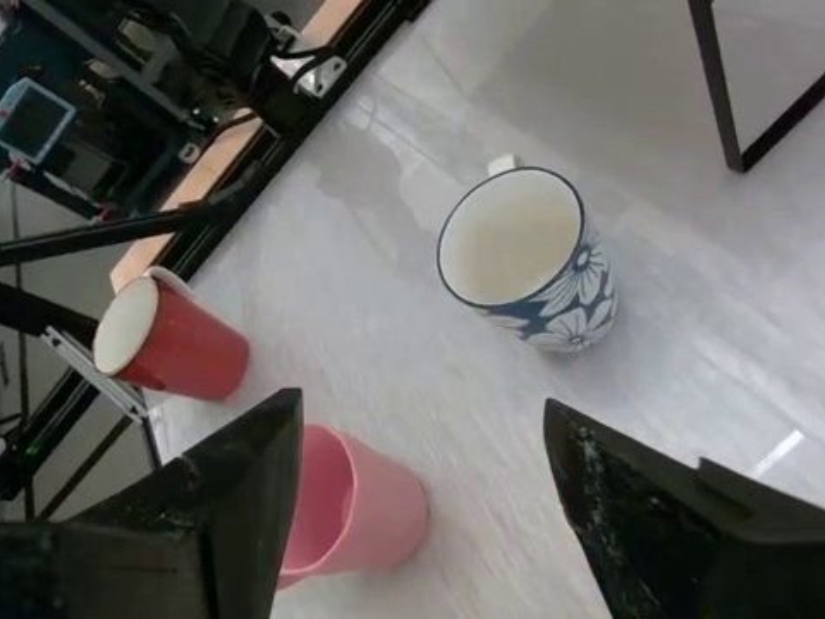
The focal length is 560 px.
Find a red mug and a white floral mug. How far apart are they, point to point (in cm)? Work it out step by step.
Red mug: at (172, 336), depth ≈ 48.1 cm
White floral mug: at (523, 258), depth ≈ 29.5 cm
Gap in the image plane ≈ 25.3 cm
Depth gap = 48.1 − 29.5 = 18.6 cm
Straight-line distance = √(gap in the image plane² + depth gap²) = √(25.3² + 18.6²) = 31.4 cm
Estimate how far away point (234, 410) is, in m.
0.547
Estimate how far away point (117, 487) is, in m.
2.128
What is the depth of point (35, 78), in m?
2.216
